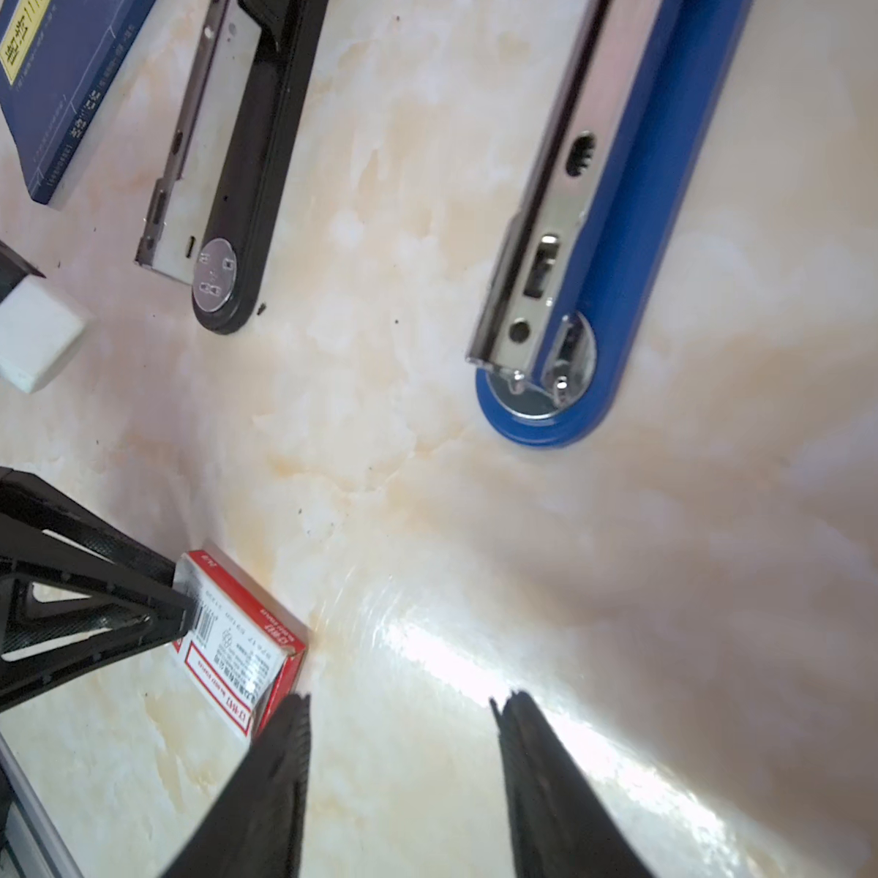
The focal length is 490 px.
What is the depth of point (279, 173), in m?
0.196
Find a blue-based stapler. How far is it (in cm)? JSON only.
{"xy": [651, 53], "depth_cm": 10.3}
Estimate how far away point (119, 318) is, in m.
0.267
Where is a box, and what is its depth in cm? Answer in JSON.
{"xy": [241, 650], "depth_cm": 18.3}
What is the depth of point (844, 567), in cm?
9.9
